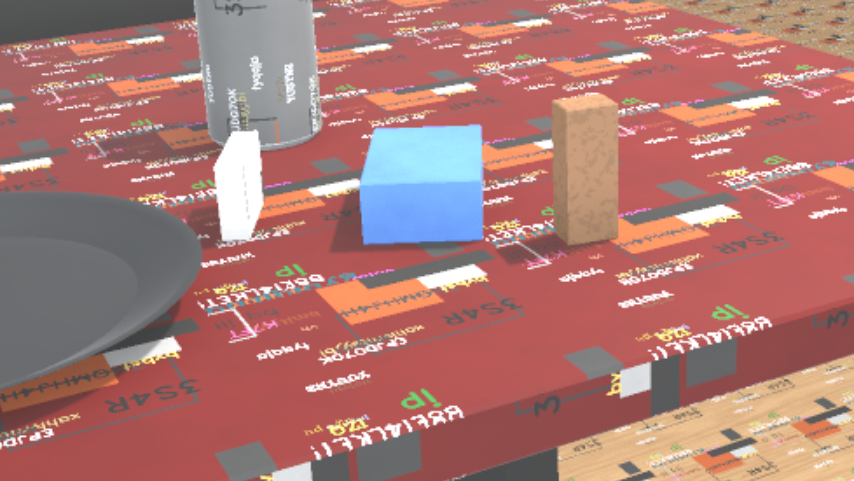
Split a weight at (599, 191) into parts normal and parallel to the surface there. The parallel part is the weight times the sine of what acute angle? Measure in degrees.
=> 90°
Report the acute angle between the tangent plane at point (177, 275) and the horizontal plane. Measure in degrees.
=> 27°
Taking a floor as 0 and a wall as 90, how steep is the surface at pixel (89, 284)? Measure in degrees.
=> 0°
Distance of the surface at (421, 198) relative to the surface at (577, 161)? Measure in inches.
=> 3 in
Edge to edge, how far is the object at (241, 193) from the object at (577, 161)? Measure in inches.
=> 6 in
